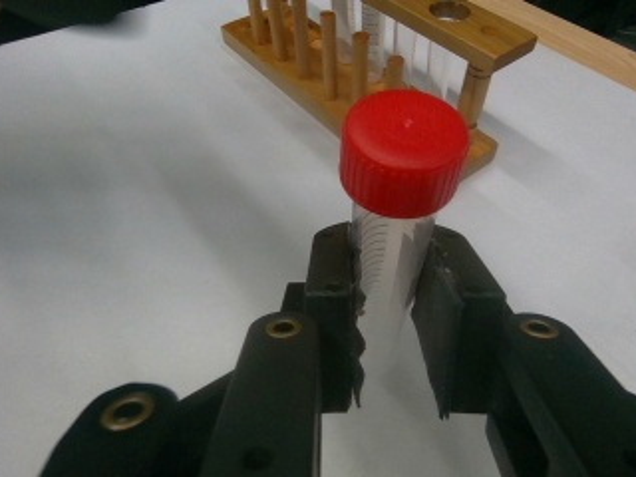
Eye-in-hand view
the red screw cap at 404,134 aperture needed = 0.6 in.
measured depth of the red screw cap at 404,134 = 2.2 in.
